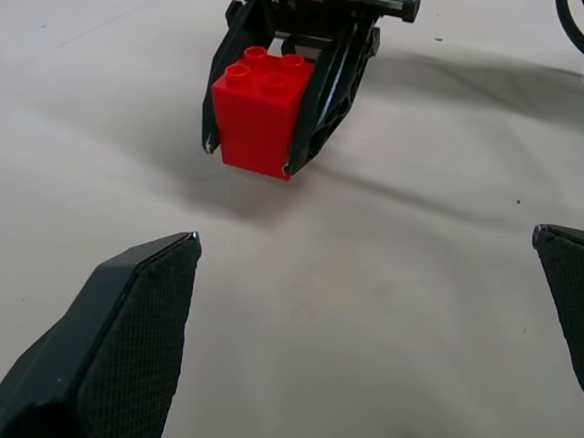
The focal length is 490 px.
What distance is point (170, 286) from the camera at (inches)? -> 3.5 inches
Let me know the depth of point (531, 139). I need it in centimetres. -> 26.8 centimetres
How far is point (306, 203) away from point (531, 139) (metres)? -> 0.142 metres
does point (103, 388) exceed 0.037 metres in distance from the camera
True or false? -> true
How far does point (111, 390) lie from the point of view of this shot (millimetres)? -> 64 millimetres
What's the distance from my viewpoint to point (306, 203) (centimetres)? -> 22.4 centimetres
